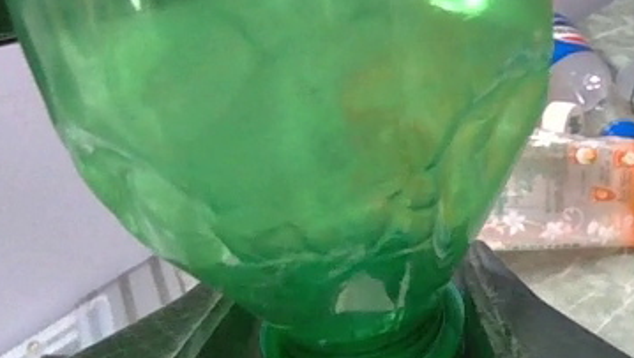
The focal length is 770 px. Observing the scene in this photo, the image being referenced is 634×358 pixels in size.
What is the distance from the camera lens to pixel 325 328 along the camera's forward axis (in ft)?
0.315

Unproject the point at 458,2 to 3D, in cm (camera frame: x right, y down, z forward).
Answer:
(1.3, -1.7, 7.0)

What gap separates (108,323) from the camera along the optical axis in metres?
0.641

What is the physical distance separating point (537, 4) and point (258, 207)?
3.5cm

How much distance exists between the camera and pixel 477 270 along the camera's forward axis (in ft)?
0.390

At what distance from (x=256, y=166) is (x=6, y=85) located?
544 millimetres

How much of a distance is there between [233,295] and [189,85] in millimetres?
31

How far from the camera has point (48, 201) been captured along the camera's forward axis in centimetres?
62.6

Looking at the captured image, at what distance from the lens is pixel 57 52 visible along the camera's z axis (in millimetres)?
73

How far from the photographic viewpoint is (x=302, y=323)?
0.095m

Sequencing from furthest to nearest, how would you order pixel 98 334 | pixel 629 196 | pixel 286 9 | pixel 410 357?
1. pixel 98 334
2. pixel 629 196
3. pixel 410 357
4. pixel 286 9

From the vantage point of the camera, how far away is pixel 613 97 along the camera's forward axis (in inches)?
21.03

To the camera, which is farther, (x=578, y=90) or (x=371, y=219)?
(x=578, y=90)

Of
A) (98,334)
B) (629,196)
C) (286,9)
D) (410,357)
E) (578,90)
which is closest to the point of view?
(286,9)

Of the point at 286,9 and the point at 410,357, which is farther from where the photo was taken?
the point at 410,357

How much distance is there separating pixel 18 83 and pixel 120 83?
0.539 metres

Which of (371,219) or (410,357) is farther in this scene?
(410,357)

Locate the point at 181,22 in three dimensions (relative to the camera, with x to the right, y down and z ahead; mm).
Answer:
(-11, -13, 67)

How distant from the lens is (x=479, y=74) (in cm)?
7.6

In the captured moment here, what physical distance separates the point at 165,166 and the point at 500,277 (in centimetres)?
6.1

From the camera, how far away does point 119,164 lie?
7.9cm

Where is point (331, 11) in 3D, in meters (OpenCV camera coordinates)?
(0.001, -0.015, 0.066)
